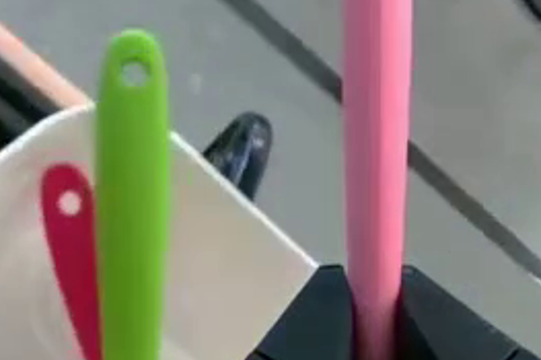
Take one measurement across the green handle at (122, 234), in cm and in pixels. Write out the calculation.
Physical size ~ 1.6 cm
Edge pixels: (97, 234), (167, 234)
Apparent size = 167 - 97 = 70 px
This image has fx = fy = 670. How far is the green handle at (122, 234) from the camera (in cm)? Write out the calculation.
Distance from the camera = focal length * physical size / apparent size = 670 * 1.6 / 70 = 15.3 cm
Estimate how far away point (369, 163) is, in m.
0.094
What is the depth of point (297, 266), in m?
0.177
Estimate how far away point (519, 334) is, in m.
1.621
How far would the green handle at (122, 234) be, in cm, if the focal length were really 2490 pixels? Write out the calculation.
Distance from the camera = focal length * physical size / apparent size = 2490 * 1.6 / 70 = 56.9 cm
